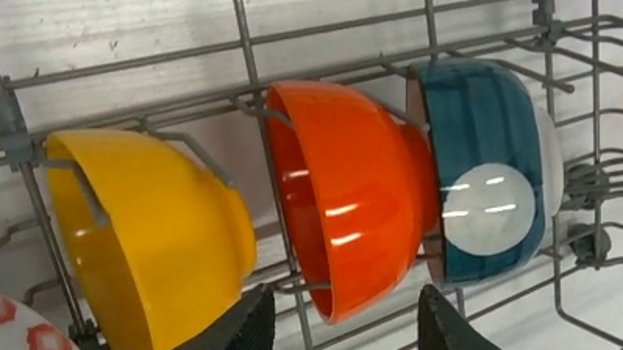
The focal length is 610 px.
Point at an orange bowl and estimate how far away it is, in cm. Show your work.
Position in the image: (348, 197)
Endpoints: (333, 84), (380, 296)
Apparent size = sqrt((380 - 333)**2 + (296 - 84)**2) = 217 px
Real size ~ 9.0 cm
Depth = focal length * real size / apparent size = 610 * 9.0 / 217 = 25.3 cm
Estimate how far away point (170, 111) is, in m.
0.312
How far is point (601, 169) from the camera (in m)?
0.449
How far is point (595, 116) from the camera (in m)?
0.432
